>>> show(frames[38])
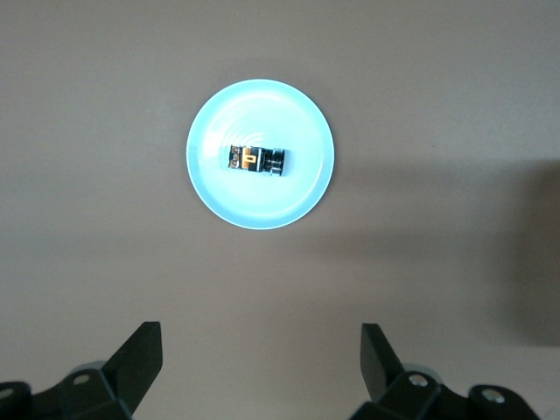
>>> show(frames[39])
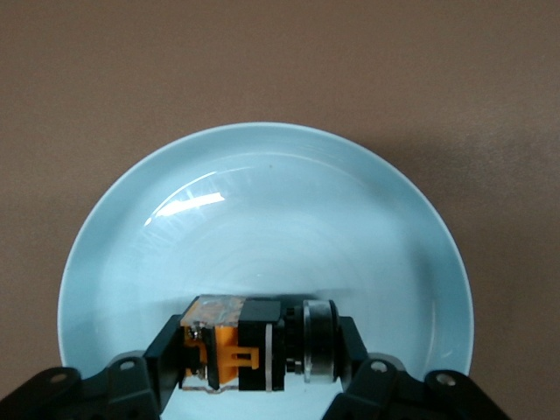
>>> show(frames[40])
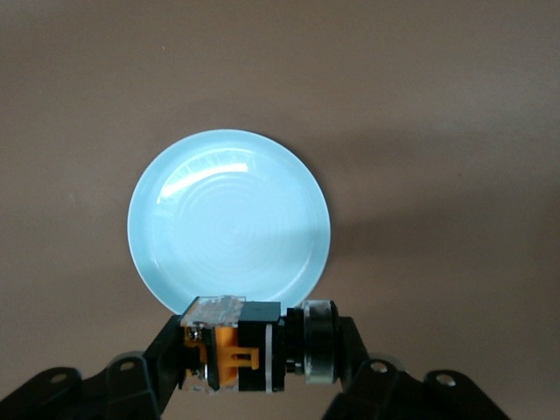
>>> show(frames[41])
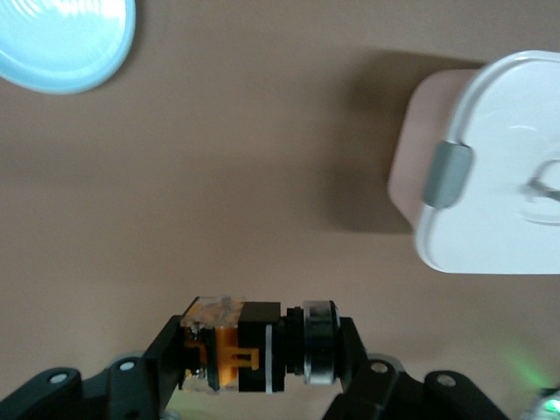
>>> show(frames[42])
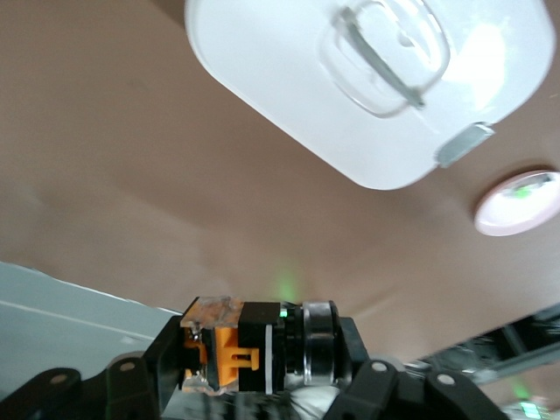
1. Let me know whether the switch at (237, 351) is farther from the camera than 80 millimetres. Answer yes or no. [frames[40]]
yes
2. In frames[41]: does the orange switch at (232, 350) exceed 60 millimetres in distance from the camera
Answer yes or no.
yes
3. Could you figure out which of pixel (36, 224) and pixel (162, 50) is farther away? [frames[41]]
pixel (36, 224)
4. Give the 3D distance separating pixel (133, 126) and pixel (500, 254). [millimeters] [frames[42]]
882 millimetres
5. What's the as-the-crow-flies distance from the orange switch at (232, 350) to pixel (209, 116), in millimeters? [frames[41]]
339 millimetres
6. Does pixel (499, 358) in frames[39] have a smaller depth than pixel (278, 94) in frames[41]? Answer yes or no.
yes
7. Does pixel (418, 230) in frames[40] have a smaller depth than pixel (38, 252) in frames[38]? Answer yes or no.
yes
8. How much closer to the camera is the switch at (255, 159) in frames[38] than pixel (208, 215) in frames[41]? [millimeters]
69 millimetres
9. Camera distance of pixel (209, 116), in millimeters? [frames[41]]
419 millimetres
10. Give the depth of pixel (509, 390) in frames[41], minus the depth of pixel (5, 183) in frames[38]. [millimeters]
329 millimetres
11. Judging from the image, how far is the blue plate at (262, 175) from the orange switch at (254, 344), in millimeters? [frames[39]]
73 millimetres
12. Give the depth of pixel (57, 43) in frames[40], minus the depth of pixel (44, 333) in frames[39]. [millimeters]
132 millimetres
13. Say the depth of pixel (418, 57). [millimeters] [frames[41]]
426 millimetres
